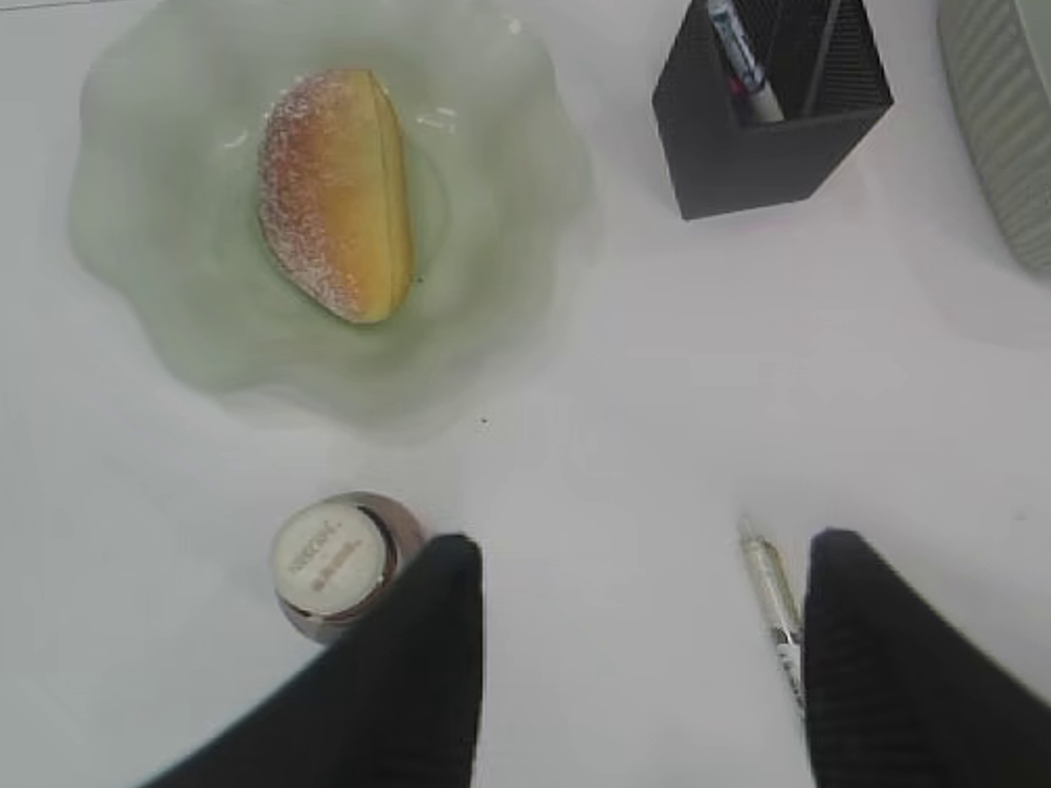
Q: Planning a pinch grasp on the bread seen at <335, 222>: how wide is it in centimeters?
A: 5.9 cm.
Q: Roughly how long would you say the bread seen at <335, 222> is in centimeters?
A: 11.0 cm.
